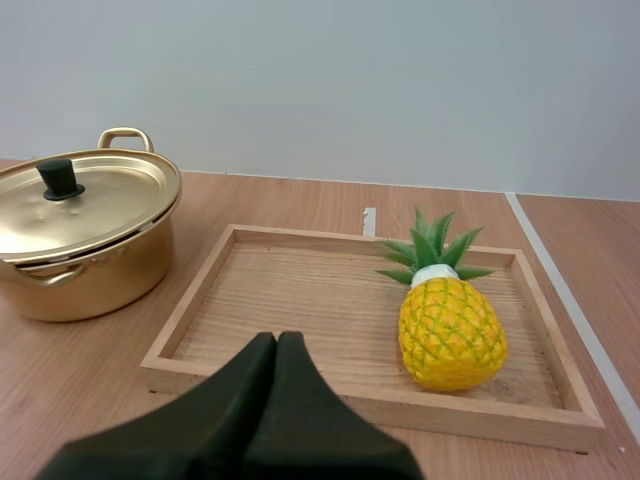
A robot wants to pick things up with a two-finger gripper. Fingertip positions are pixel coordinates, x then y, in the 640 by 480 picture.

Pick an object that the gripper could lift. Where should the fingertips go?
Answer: [[375, 324], [508, 332]]

